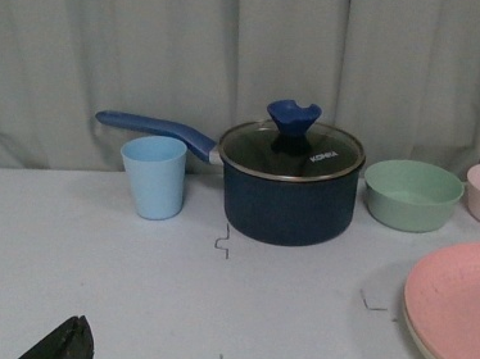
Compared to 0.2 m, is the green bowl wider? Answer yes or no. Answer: No
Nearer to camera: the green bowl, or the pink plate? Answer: It looks like the pink plate is nearer.
